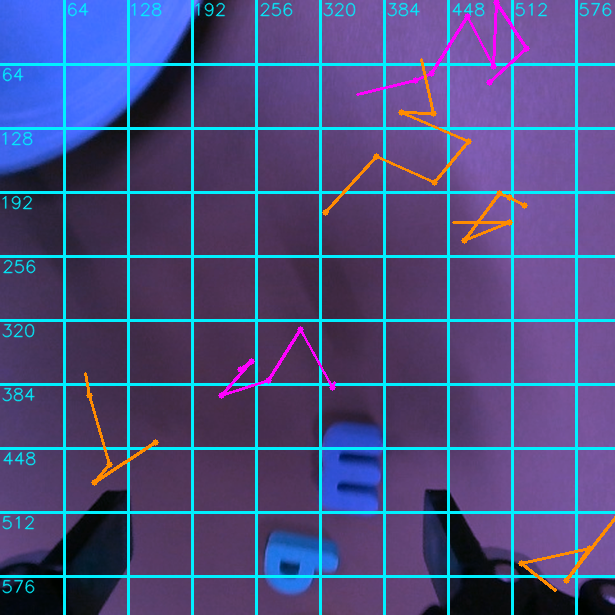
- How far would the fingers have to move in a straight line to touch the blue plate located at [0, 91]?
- ~16.7 cm
